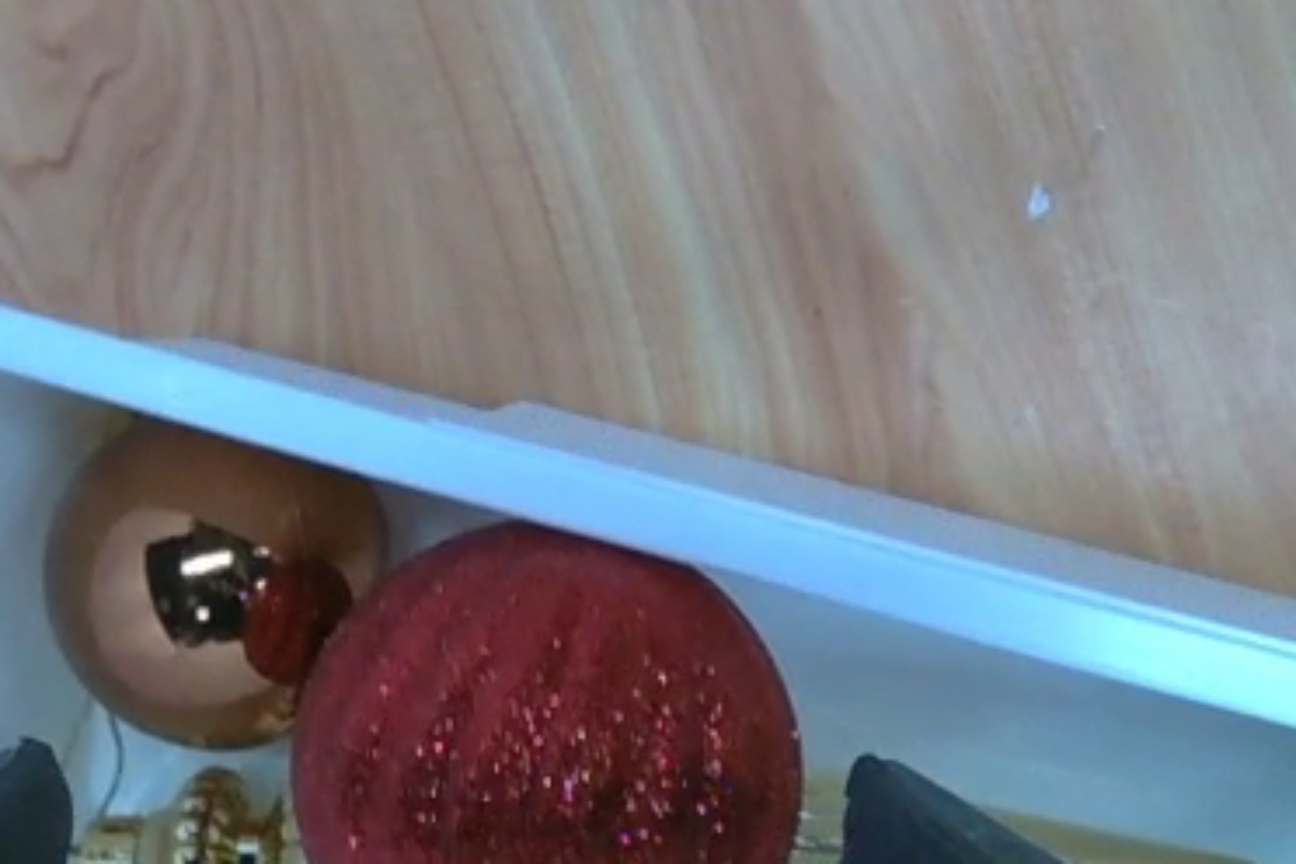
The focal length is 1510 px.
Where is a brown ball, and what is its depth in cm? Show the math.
Pixel: (193, 520)
Edge pixels: (45, 544), (299, 619)
Size in the image = sqrt((299 - 45)**2 + (619 - 544)**2) = 265 px
True size ~ 3.5 cm
Distance = focal length * true size / size in the image = 1510 * 3.5 / 265 = 19.9 cm
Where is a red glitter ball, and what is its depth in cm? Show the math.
Pixel: (541, 733)
Edge pixels: (301, 717), (788, 850)
Size in the image = sqrt((788 - 301)**2 + (850 - 717)**2) = 505 px
True size ~ 5.4 cm
Distance = focal length * true size / size in the image = 1510 * 5.4 / 505 = 16.1 cm
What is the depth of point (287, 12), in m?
0.215
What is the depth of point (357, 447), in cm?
16.3
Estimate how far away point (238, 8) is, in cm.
21.7
